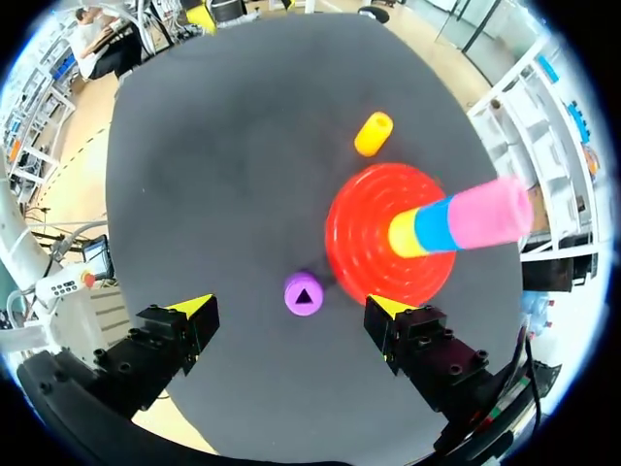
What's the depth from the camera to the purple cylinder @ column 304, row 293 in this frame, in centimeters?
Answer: 15.8
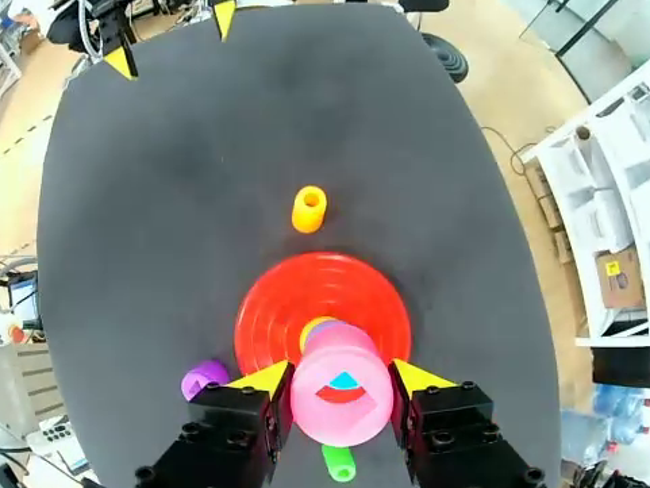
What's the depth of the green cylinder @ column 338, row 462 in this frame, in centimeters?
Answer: 19.7
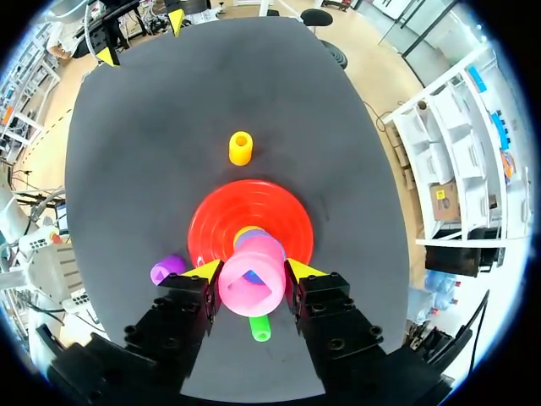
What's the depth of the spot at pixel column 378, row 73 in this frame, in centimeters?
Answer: 122.9
